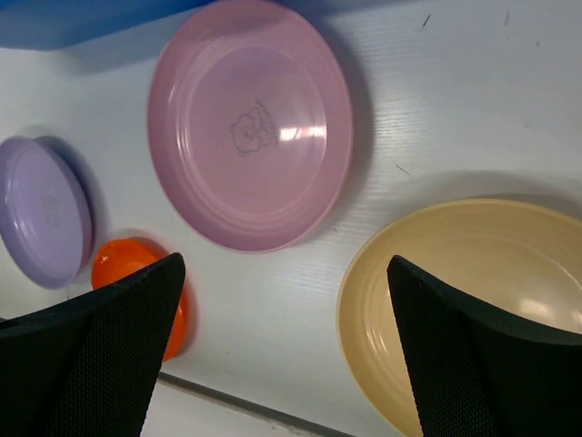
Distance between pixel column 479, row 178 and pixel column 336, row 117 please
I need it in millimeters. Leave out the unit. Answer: 109
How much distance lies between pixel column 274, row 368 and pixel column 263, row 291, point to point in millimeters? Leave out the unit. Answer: 80
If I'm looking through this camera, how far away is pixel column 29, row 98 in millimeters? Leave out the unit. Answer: 443
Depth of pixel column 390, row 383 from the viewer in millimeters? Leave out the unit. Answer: 286
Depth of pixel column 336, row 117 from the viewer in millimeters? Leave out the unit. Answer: 268
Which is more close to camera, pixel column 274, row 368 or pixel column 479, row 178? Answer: pixel column 479, row 178
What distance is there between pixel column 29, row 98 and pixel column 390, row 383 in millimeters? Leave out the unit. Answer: 524
